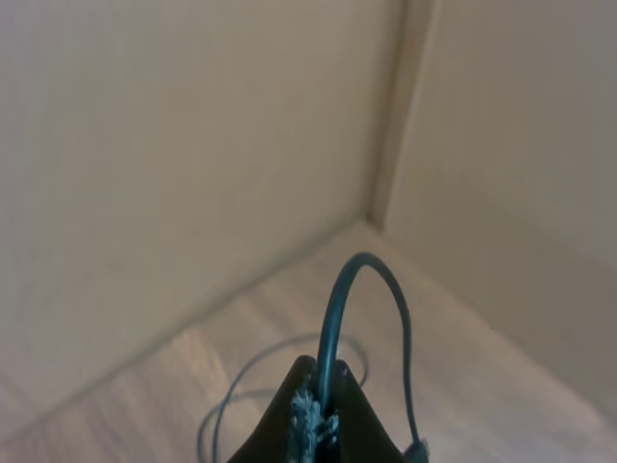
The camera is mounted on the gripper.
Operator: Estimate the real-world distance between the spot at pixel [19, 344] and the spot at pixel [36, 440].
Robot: roughly 17.2 centimetres
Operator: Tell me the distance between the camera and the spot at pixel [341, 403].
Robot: I'd say 7.0 centimetres.
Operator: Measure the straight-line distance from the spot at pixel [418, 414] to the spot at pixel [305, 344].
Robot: Roughly 19.8 centimetres.
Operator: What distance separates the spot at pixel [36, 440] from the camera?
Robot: Roughly 56.8 centimetres from the viewpoint.
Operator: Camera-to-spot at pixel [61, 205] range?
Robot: The spot at pixel [61, 205] sits about 42.6 centimetres away.
